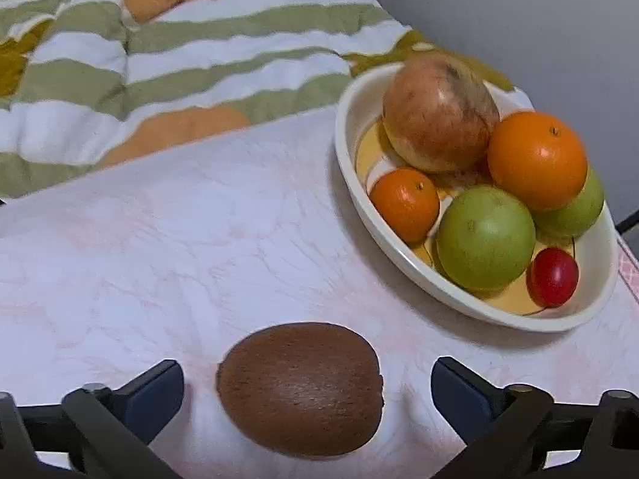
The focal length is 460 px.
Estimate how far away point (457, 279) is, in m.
0.22
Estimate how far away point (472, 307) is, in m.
0.19
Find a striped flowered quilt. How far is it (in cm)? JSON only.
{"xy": [3, 71], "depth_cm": 43.7}
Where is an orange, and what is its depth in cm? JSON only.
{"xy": [536, 156], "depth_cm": 20.4}
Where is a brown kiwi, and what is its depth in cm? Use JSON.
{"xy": [300, 389], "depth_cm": 14.8}
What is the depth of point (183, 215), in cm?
21.8
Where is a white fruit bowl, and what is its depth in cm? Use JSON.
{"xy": [361, 104], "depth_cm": 25.7}
